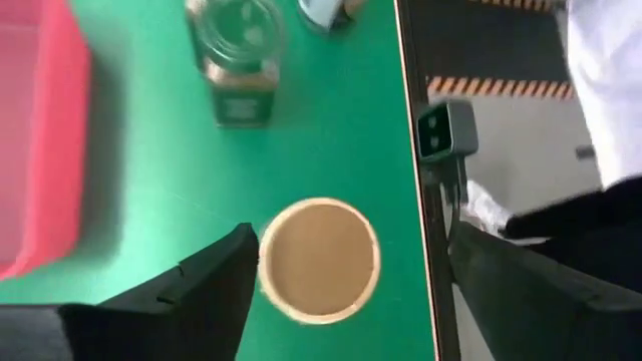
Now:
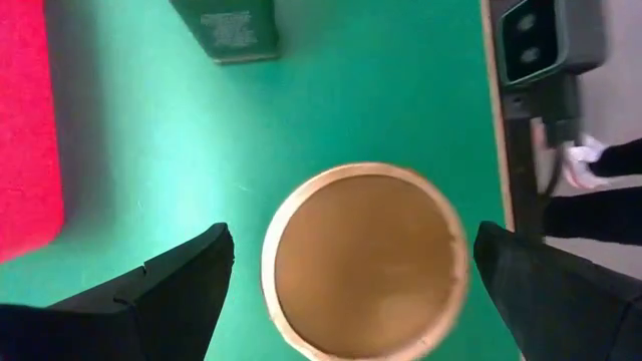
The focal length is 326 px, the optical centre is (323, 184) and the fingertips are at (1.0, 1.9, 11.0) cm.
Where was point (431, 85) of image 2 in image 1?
[372, 154]
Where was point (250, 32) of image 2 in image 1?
[252, 111]
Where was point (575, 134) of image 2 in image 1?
[464, 195]
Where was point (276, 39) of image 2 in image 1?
[268, 115]
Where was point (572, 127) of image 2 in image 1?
[461, 191]
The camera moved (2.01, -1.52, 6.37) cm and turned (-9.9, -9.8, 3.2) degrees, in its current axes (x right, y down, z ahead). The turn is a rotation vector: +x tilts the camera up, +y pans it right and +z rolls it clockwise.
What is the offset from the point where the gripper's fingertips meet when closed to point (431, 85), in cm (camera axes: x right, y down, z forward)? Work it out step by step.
Same point in image 1: (372, 154)
Lens distortion: small
Corrected for the turn = (372, 154) rotated by (9.9, 9.8, -3.2) degrees = (430, 88)
Parallax in y = 88 − 85 = 3 px, too small to triangulate
Depth by eye ≈ 20.4 cm
Right of the camera = (x − centre x) × depth ÷ focal length = (431 − 323) × 20.4 ÷ 326 = 6.8 cm
Down from the camera = (y − centre y) × depth ÷ focal length = (85 − 184) × 20.4 ÷ 326 = -6.2 cm
Offset = (right, down, depth) − fingertips = (6.8, -6.2, 20.4) − (1.0, 1.9, 11.0) = (5.8, -8.1, 9.4) cm
Is that point where the fingertips would close? no
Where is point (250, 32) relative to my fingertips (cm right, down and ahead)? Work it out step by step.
Same point in image 1: (252, 111)
Lens distortion: small
Corrected for the turn = (252, 111) rotated by (9.9, 9.8, -3.2) degrees = (301, 54)
Parallax in x = 301 − 250 = 51 px
Pixels from centre = 301 − 323 = -22 px
Depth = (focal length × move right − pixels from centre × move ahead) ÷ parallax = (326 × 2.01 − (-22) × 6.37) ÷ 51 = (655.26 − (-140.14)) ÷ 51 = 795.4 ÷ 51 = 15.6 cm
Right of the camera = (x − centre x) × depth ÷ focal length = (250 − 323) × 15.6 ÷ 326 = -3.5 cm
Down from the camera = (y − centre y) × depth ÷ focal length = (32 − 184) × 15.6 ÷ 326 = -7.3 cm
Offset = (right, down, depth) − fingertips = (-3.5, -7.3, 15.6) − (1.0, 1.9, 11.0) = (-4.5, -9.2, 4.6) cm
Is that point where the fingertips would close? no
